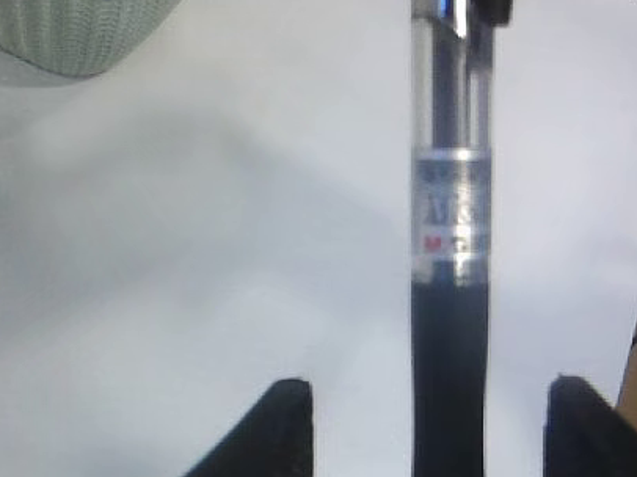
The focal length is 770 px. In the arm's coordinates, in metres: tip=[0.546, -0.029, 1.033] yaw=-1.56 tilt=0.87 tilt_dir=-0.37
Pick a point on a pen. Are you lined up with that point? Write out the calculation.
Pen: pixel (449, 350)
Where the gripper would land if it went straight down: (431, 434)
Error right in the picture: about -0.008 m (measured parallel to the ground, though from here the point appears right of the landing spot)
Error up in the picture: about 0.006 m
Picture right, in the arm's axes = (cos(yaw), sin(yaw)) = (cos(-1.56), sin(-1.56)) = (0.011, -1.000)
Picture up, in the arm's axes = (-sin(yaw), cos(yaw)) = (1.000, 0.011)
Move = error right * picture right + error up * picture up = -0.008 * (0.011, -1.000) + 0.006 * (1.000, 0.011) = (0.006, 0.008) m
Target = tip + move = (0.546, -0.029) + (0.006, 0.008) = (0.552, -0.021) m
Distance to move = sqrt(0.006^2 + 0.008^2) = 0.010 m
Lined up (within 0.02 m)? 0.010 < 0.02, so yes
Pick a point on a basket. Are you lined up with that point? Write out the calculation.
Basket: pixel (87, 14)
Where the gripper would land if it went straight down: (431, 434)
Error right in the picture: about -0.078 m
Error up in the picture: about 0.216 m
Picture right, in the arm's axes = (cos(yaw), sin(yaw)) = (cos(-1.56), sin(-1.56)) = (0.011, -1.000)
Picture up, in the arm's axes = (-sin(yaw), cos(yaw)) = (1.000, 0.011)
Move = error right * picture right + error up * picture up = -0.078 * (0.011, -1.000) + 0.216 * (1.000, 0.011) = (0.215, 0.080) m
Target = tip + move = (0.546, -0.029) + (0.215, 0.080) = (0.761, 0.051) m
Distance to move = sqrt(0.215^2 + 0.080^2) = 0.229 m
Lined up (within 0.02 m)? 0.229 >= 0.02, so no
